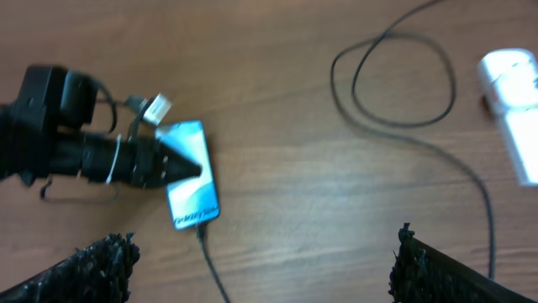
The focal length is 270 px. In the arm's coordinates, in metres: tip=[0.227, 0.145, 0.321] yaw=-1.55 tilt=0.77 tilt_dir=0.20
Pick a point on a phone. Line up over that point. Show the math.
Phone: pixel (191, 193)
Spot straight below the gripper: (306, 245)
Offset right in the picture ≈ -0.166 m
Offset up in the picture ≈ 0.073 m
Picture right, in the arm's axes = (cos(yaw), sin(yaw)) = (cos(-1.55), sin(-1.55)) = (0.021, -1.000)
Picture up, in the arm's axes = (-sin(yaw), cos(yaw)) = (1.000, 0.021)
Move = offset right × picture right + offset up × picture up = -0.166 × (0.021, -1.000) + 0.073 × (1.000, 0.021) = (0.070, 0.168) m
Goal = tip + move = (0.227, 0.145) + (0.070, 0.168) = (0.297, 0.313) m
Length of the move = √(0.070² + 0.168²) = 0.182 m
Already lined up (within 0.02 m)? 0.182 ≥ 0.02, so no
